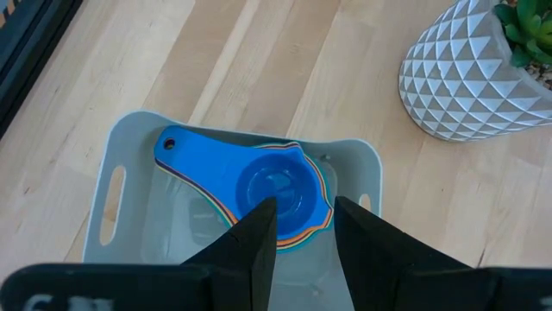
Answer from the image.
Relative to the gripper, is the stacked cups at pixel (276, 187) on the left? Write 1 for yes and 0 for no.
1
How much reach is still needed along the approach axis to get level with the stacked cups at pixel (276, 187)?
approx. 9.9 cm
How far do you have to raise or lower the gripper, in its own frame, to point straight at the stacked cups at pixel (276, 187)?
down: 3.9 cm
